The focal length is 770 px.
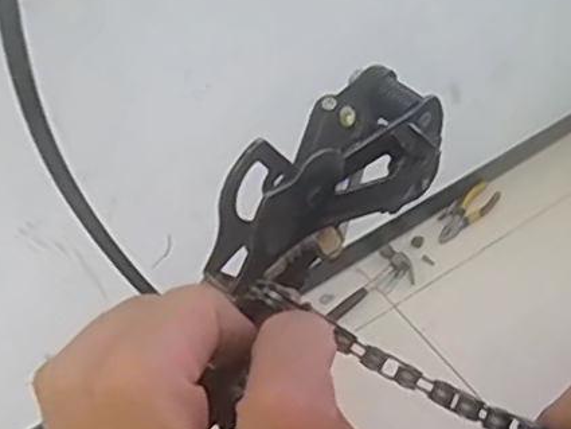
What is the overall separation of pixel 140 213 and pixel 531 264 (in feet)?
2.264

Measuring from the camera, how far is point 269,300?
0.242 metres

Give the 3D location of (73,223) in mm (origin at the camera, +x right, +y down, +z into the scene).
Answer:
(-257, 12, 1078)

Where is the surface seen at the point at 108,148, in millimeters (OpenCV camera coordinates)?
(-213, -85, 1066)

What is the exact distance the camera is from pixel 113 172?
108.6 centimetres

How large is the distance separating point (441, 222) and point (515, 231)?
0.142 metres

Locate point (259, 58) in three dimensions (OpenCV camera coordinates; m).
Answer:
(-0.025, -0.212, 1.077)

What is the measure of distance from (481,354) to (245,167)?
1.131m

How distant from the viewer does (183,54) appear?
1.014 m

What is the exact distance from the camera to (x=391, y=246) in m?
1.400

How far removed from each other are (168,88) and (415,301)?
0.549 metres

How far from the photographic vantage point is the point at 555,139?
155.8 cm

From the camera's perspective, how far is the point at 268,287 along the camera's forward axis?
0.795 ft

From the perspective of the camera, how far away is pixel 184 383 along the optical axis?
7.91 inches

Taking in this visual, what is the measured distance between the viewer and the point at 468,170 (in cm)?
148.5

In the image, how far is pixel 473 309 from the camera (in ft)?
4.299

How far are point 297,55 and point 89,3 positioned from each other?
0.284 meters
